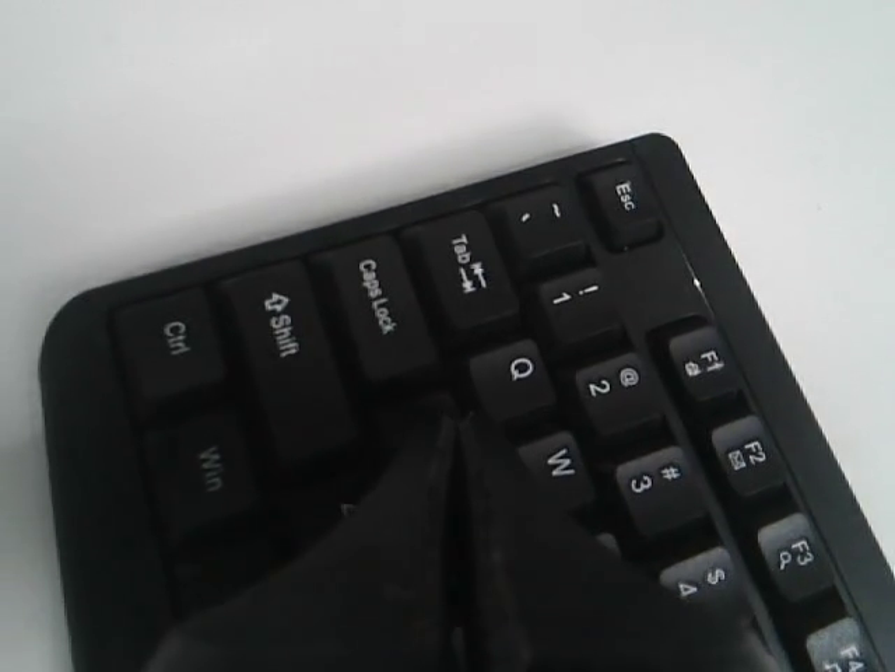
Query: Please say if the keyboard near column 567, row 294 is on the left or right of the tool.
Result: Right.
Query: According to the camera on the gripper, do we move up or down to point at the keyboard?
Result: Up.
Query: Say the depth of the keyboard. Answer in centimeters. Roughly is fine.
Result: 14 cm.
